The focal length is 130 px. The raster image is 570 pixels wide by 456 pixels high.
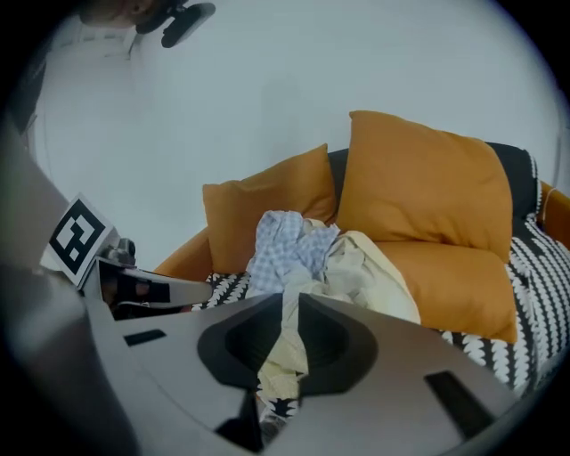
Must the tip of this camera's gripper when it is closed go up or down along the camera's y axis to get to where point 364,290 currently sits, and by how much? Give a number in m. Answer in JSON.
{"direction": "down", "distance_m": 0.041}

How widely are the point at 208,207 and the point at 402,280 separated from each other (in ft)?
1.921

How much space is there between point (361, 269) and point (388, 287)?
0.166 ft

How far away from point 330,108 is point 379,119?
233mm

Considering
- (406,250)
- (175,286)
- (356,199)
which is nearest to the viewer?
(175,286)

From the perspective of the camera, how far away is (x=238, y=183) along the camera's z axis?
0.434 meters

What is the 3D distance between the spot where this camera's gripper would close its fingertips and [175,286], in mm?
114

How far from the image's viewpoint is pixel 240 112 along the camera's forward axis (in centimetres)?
47.9

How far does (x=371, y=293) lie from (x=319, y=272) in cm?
10.7

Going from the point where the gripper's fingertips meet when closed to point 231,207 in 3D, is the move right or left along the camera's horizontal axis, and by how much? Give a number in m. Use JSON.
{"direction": "left", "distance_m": 0.182}

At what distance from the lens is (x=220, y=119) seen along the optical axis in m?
0.518

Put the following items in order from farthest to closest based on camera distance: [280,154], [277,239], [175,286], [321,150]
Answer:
[280,154] → [321,150] → [277,239] → [175,286]

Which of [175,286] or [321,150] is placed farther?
[321,150]

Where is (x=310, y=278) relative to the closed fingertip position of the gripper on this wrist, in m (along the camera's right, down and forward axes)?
(0.051, 0.044, 0.138)

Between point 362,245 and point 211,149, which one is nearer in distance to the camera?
point 362,245

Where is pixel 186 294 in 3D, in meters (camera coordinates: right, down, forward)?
(-0.114, 0.076, 0.122)

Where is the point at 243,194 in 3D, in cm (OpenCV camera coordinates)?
(-13.9, -10.5, 40.9)

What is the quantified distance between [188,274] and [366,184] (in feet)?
2.044

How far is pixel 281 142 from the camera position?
1.686ft

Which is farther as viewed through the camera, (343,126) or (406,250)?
(343,126)

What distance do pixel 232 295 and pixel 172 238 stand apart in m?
0.987

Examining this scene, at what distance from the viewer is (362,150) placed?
0.836 ft

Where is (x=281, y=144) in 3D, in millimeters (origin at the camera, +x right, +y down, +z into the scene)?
(-23, -355, 522)

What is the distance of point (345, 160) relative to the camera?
1.351ft

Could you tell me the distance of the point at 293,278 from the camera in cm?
24.6

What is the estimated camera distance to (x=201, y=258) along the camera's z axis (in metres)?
0.471

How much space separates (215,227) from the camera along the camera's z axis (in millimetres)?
461
